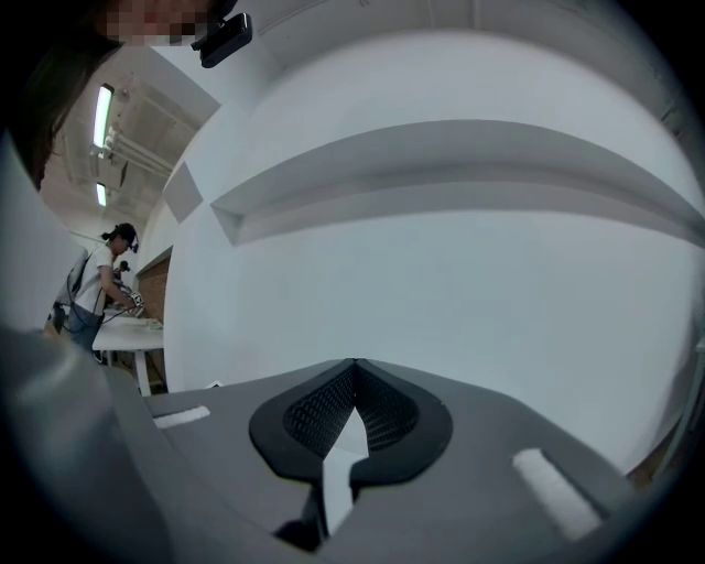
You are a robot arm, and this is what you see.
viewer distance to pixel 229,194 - 0.49 m
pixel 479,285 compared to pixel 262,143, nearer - Pixel 479,285
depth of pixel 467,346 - 0.32 m
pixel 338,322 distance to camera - 0.43 m
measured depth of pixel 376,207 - 0.44 m
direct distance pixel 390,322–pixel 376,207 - 0.31 m
